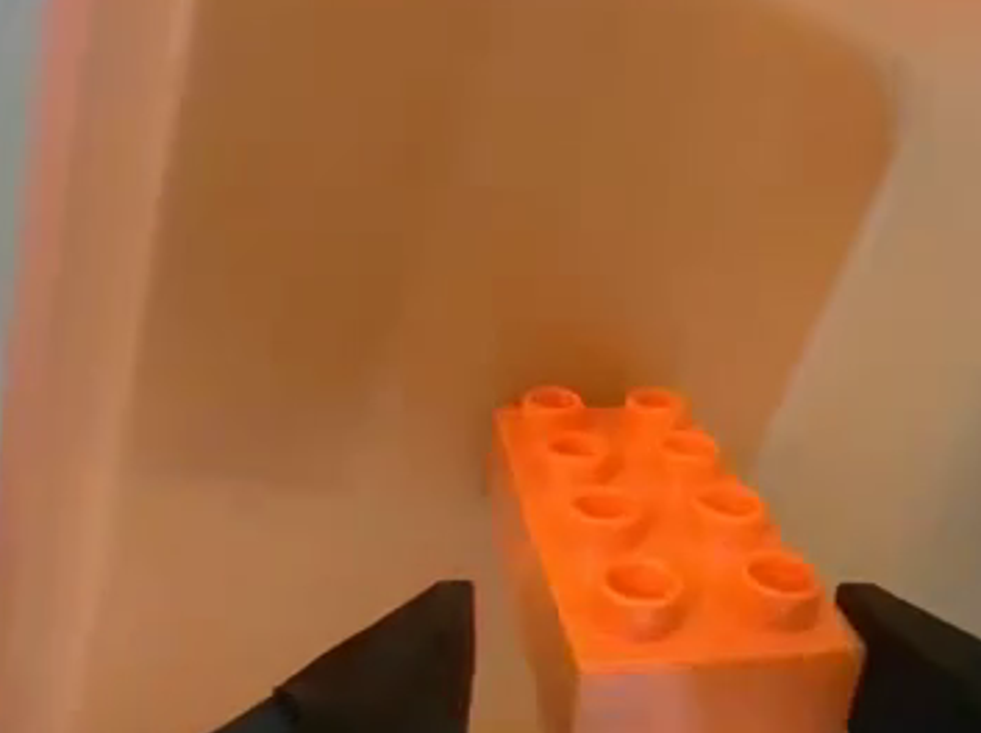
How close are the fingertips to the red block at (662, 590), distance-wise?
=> 16 mm.
